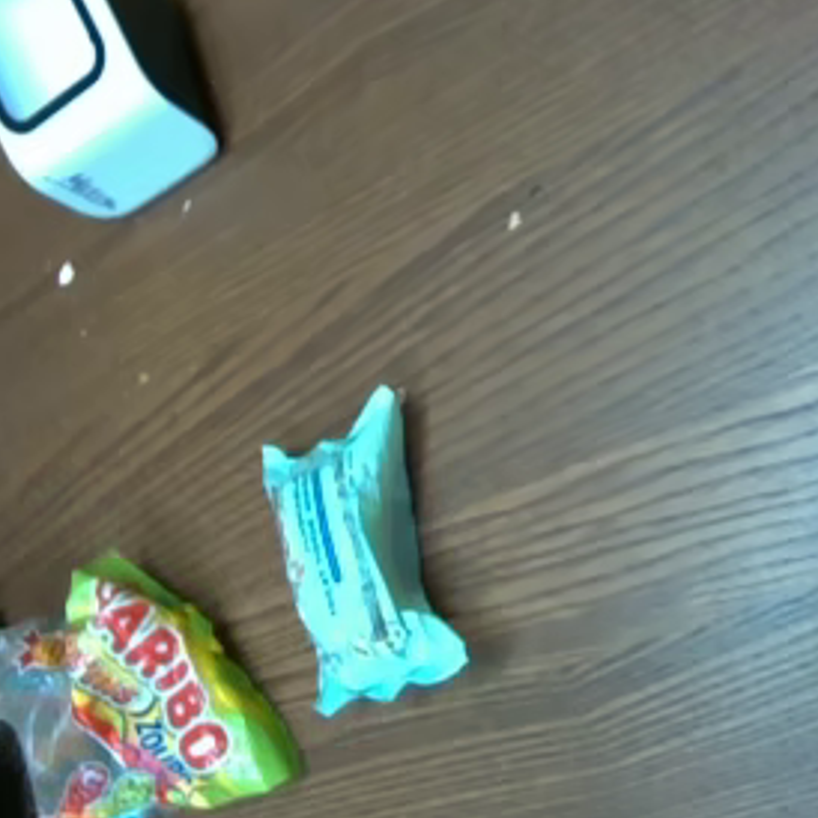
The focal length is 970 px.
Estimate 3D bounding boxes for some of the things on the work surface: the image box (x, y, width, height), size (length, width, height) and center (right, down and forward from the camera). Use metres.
1. light blue candy wrapper: [263, 388, 206, 328], [0.114, 0.065, 0.047], [-0.015, 0.058, 0.400] m

